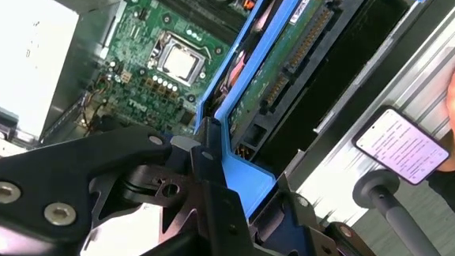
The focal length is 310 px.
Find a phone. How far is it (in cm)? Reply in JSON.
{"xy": [390, 137], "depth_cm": 48.6}
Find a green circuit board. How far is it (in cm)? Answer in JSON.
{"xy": [162, 64], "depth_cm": 40.8}
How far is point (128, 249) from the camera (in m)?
0.612
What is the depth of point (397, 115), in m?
0.467
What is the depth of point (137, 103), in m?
0.440
